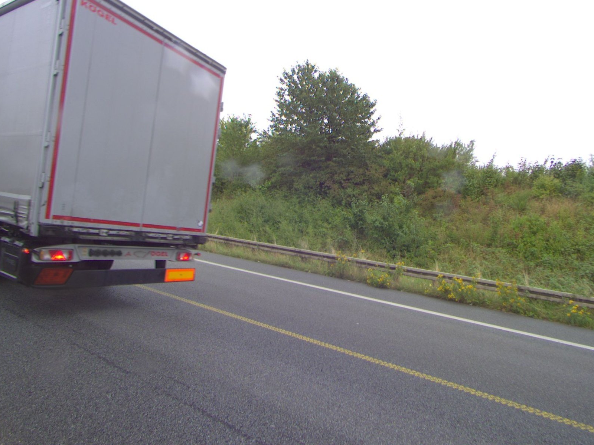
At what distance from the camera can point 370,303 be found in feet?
28.1

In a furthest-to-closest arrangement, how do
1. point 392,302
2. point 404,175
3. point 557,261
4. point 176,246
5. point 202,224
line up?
point 404,175 > point 557,261 > point 392,302 > point 202,224 > point 176,246

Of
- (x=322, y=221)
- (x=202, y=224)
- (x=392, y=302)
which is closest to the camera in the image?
(x=202, y=224)

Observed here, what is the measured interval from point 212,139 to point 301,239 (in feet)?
40.6

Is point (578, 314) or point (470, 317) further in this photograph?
point (578, 314)

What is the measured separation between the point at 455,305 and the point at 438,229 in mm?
7735

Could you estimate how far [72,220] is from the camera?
4285 millimetres

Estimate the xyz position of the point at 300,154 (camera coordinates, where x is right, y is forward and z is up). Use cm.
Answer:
(24, 2532, 453)

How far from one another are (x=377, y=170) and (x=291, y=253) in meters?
9.60

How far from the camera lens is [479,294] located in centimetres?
1062

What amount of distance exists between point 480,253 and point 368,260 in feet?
15.2

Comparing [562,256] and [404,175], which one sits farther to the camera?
[404,175]

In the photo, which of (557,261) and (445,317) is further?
(557,261)

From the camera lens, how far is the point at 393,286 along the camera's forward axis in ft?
39.6

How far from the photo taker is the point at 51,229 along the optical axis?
4147 mm

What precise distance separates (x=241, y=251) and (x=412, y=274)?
24.4ft

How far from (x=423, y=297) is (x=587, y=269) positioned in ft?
22.0

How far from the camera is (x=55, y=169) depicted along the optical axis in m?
4.16

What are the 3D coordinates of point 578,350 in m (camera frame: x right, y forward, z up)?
(5.21, 6.48, -2.27)

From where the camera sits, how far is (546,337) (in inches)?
285

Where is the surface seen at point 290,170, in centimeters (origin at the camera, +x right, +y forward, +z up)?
(-37, 2263, 305)

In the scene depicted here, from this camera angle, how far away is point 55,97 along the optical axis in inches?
166

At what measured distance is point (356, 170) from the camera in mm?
21531
